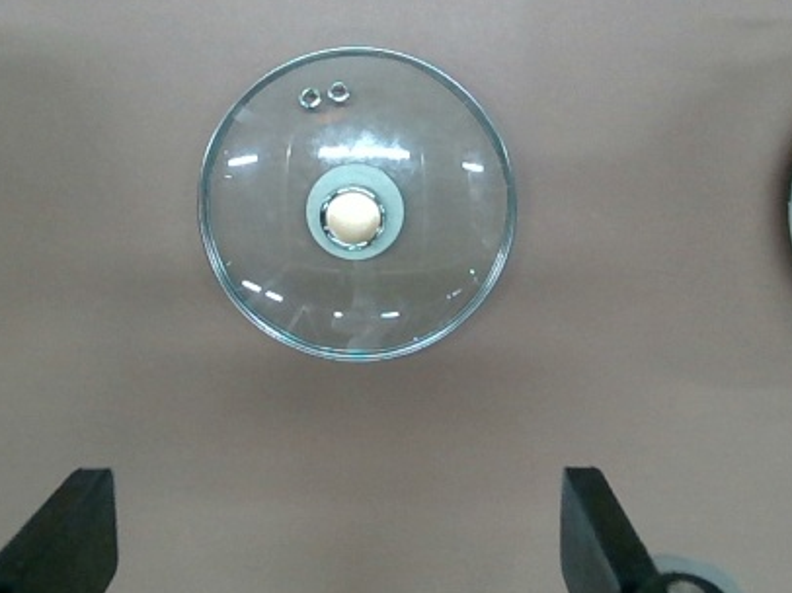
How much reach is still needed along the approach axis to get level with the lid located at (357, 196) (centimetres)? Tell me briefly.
Close to 35.8 centimetres.

